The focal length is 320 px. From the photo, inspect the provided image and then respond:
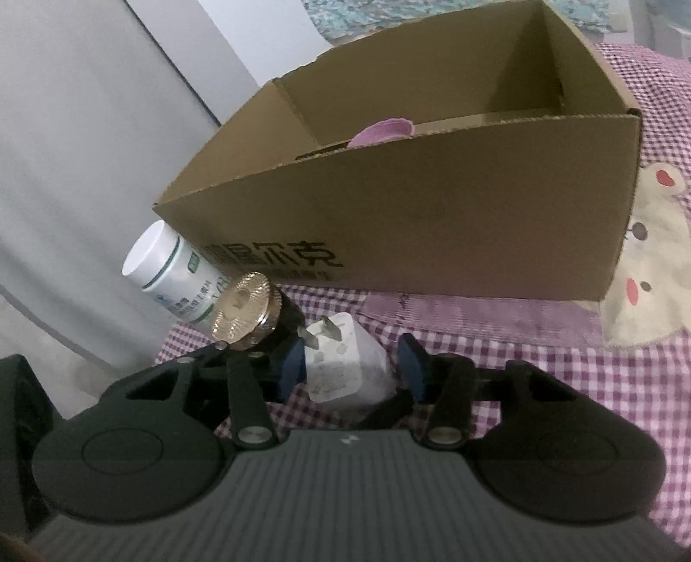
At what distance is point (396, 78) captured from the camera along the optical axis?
11.27 inches

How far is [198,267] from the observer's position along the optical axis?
198 millimetres

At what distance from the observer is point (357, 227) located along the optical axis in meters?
0.16

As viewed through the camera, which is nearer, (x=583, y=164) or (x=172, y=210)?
(x=583, y=164)

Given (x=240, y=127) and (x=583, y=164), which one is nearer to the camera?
(x=583, y=164)

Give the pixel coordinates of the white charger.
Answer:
(345, 368)

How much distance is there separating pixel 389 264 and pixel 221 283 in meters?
0.12

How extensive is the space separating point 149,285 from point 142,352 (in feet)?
3.60

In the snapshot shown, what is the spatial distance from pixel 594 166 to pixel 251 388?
0.403 ft

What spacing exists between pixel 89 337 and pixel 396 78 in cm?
116.0

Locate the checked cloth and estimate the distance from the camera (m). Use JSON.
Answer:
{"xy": [597, 371], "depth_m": 0.116}

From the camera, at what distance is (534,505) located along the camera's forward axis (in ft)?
0.12

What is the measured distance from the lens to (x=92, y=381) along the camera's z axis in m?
0.66

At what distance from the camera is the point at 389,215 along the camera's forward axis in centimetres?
14.3

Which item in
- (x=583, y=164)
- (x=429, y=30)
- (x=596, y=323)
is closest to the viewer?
(x=583, y=164)

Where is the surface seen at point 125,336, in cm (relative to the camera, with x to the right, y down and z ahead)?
(-82.8, 24.3, 94.6)

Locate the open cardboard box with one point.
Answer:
(432, 225)

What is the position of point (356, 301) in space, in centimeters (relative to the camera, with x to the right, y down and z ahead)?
(0.2, 2.0, 20.9)

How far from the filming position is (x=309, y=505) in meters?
0.04

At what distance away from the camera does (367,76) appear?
294 mm
